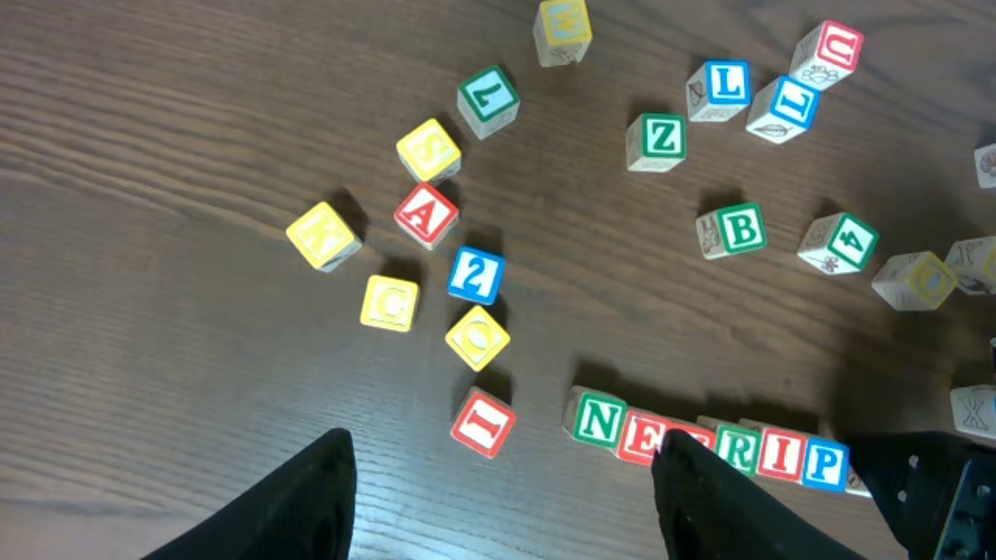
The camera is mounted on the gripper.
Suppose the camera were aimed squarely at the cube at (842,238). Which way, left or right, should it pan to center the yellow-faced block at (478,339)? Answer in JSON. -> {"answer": "left"}
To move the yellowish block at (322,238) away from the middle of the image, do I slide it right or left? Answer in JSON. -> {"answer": "left"}
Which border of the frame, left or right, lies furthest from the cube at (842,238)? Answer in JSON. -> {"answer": "left"}
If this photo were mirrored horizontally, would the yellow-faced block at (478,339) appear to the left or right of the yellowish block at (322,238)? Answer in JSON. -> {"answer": "left"}
